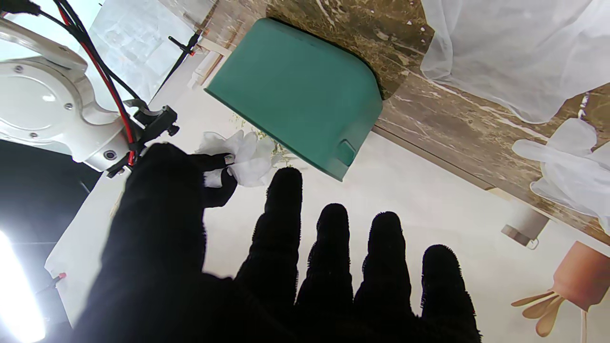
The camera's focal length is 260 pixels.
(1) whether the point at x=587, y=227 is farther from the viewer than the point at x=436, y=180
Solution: no
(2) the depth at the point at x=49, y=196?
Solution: 259.5 cm
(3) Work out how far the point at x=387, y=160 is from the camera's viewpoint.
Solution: 65.3 cm
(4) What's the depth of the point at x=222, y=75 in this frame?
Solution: 39.0 cm
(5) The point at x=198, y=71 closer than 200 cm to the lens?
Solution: yes
